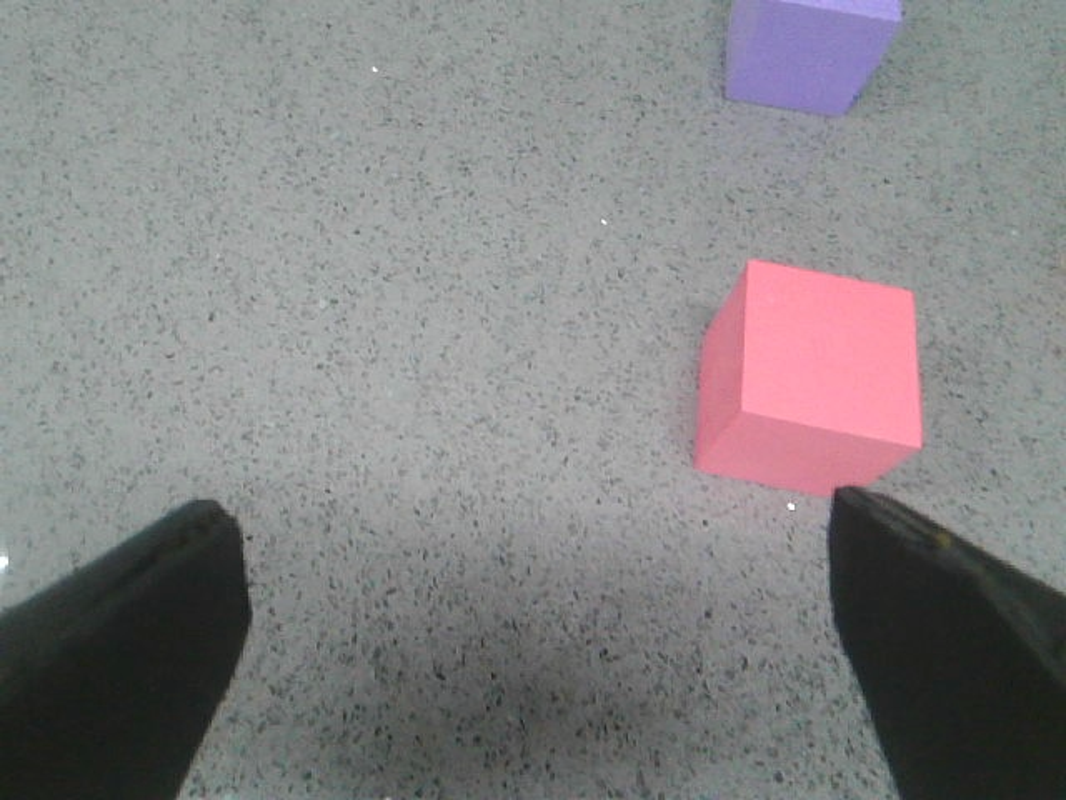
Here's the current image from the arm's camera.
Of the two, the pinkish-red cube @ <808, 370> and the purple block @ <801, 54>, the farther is the purple block.
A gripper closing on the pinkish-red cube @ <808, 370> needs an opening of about 81 mm.
